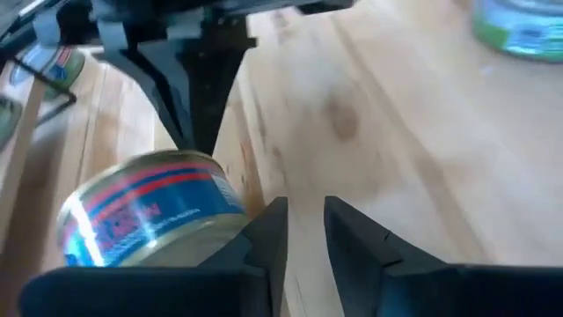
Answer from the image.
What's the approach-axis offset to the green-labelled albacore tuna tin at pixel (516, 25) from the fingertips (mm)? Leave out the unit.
61
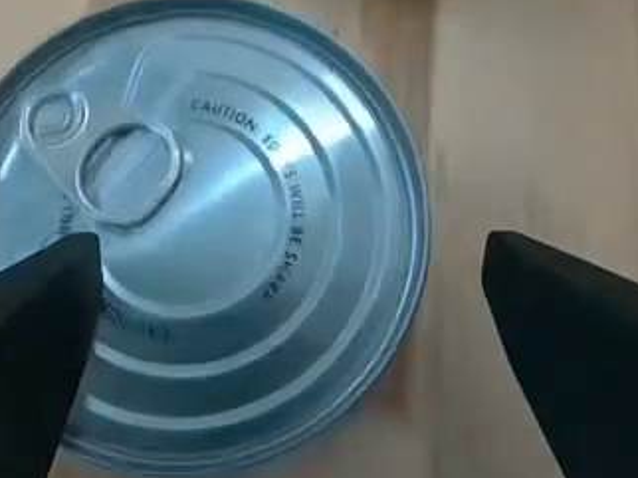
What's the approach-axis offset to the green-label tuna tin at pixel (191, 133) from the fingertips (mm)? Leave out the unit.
14
